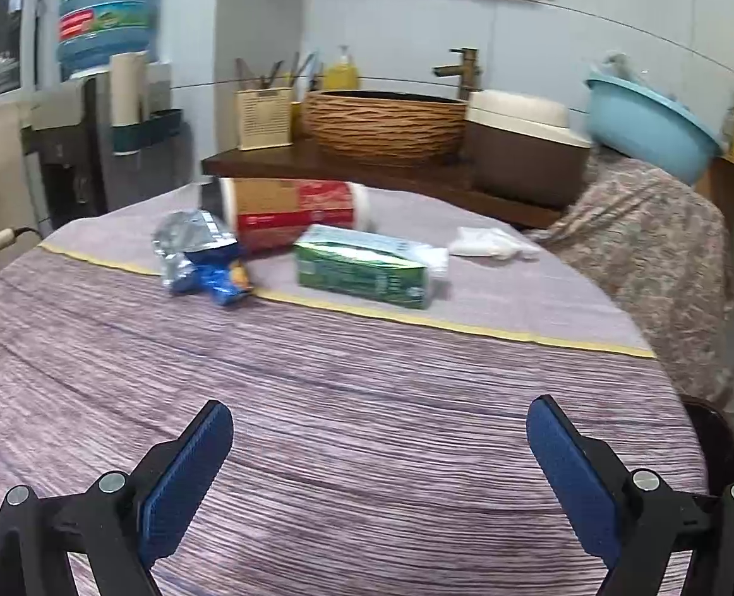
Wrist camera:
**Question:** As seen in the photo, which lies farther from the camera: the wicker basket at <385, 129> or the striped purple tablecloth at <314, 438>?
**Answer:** wicker basket

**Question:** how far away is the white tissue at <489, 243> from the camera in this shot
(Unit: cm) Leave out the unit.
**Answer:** 41.1

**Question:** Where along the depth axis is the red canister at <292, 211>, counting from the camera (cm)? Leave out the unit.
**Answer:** 37.8

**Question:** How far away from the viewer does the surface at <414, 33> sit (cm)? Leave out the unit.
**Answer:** 90.6

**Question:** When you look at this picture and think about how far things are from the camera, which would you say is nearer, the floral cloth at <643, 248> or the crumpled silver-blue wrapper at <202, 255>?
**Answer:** crumpled silver-blue wrapper

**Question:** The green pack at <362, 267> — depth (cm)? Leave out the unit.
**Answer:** 32.3

